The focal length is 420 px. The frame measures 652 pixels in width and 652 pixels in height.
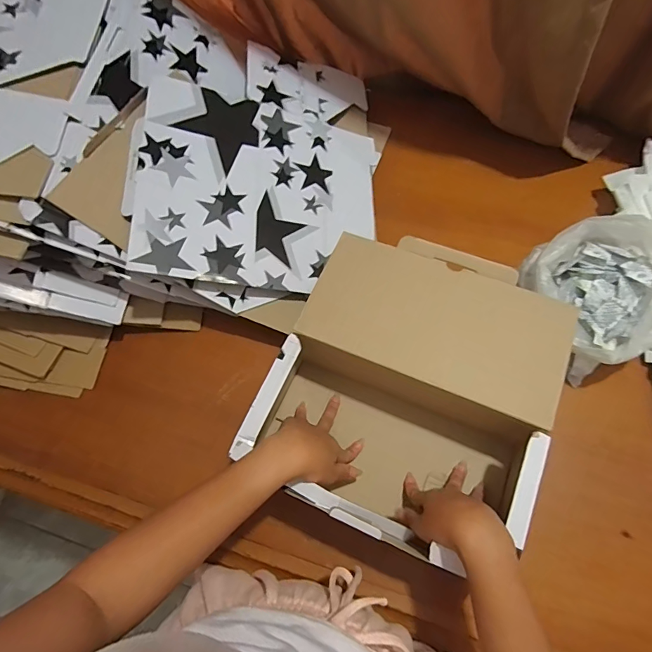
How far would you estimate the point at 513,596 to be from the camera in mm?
306

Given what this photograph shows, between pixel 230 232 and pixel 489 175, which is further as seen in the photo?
pixel 489 175

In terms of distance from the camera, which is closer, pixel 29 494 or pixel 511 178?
pixel 29 494

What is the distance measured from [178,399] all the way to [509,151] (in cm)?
61.8

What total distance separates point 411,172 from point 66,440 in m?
0.621

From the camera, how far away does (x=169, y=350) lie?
1.892 feet

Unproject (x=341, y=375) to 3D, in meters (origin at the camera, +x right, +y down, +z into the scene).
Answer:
(0.020, 0.066, 0.553)

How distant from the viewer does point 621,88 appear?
23.93 inches

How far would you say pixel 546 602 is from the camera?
459 mm

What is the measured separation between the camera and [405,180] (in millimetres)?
653

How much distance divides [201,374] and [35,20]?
489 mm

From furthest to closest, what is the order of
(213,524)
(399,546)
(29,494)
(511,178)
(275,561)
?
(511,178) > (29,494) > (275,561) > (399,546) > (213,524)

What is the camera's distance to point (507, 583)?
0.310 m

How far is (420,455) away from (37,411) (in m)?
0.501

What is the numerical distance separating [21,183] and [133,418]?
0.296 metres

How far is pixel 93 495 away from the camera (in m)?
0.512

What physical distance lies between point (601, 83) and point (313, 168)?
459 mm

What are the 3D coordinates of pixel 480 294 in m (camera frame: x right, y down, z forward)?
(0.173, -0.036, 0.470)

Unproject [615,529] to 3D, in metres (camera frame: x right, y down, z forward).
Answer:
(0.320, 0.225, 0.462)

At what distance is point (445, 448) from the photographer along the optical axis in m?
0.510

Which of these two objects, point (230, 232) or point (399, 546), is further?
point (230, 232)

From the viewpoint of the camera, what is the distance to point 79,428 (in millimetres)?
535

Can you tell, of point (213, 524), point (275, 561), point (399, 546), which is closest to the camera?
point (213, 524)
